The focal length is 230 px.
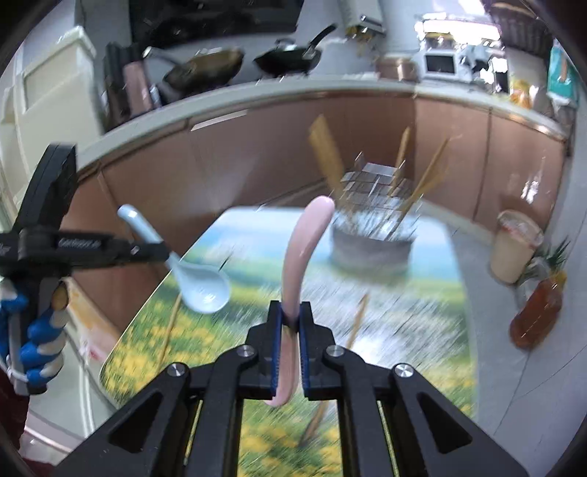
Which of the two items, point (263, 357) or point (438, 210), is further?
point (438, 210)

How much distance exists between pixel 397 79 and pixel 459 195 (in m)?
0.893

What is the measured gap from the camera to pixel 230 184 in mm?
619

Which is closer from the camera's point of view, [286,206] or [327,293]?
[327,293]

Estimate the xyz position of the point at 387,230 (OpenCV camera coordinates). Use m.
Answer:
(0.153, -0.027, 0.335)

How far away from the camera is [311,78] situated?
0.574 m

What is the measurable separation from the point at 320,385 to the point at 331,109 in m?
0.820

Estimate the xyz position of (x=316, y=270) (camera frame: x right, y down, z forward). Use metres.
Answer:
(0.047, 0.042, 0.400)

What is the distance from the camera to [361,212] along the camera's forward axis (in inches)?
13.84

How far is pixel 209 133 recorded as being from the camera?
51.2 centimetres

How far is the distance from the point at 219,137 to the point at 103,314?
66.3 centimetres

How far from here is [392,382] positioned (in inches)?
2.41

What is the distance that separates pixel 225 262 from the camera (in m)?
0.459

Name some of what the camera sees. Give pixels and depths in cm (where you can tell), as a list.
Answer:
- blue spoon (202,283): 21.9 cm
- pink ceramic spoon (306,250): 9.3 cm
- pale jar (514,250)
- amber bottle (536,312)
- wire utensil holder (371,250)

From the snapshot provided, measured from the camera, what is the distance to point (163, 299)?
39.5 centimetres

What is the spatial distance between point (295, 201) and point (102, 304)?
74.3cm

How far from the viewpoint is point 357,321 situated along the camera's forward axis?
0.995ft

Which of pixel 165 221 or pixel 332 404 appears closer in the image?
pixel 332 404
